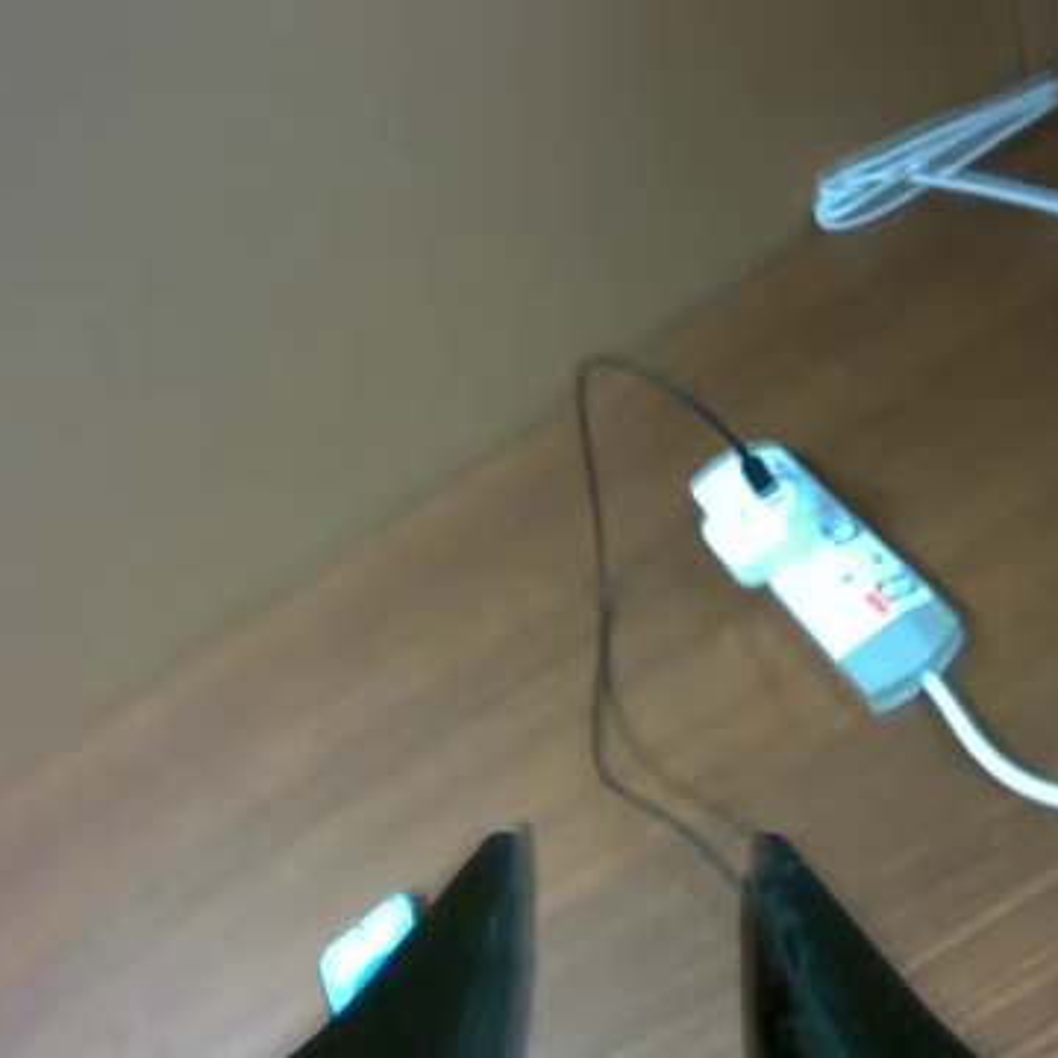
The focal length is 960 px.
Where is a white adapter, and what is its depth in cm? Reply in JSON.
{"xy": [794, 545], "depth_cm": 55.7}
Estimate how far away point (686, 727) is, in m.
0.559
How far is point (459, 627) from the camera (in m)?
0.690
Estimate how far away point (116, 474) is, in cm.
68.3
